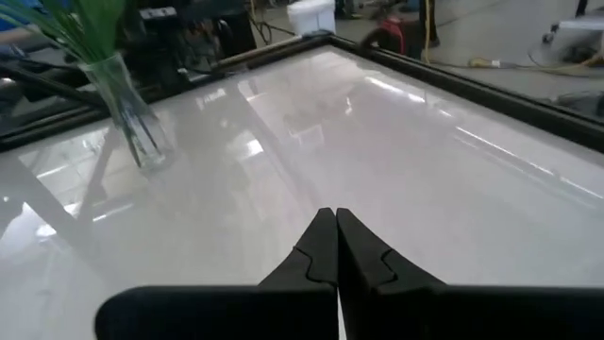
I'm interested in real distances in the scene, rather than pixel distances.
As the crow flies, the spot at pixel (581, 38) to the spot at pixel (517, 15) is 110.7cm.
The spot at pixel (357, 193) lies at roughly 28.8cm from the camera.
The z-distance from the camera to the spot at pixel (94, 179) is 41.3cm.
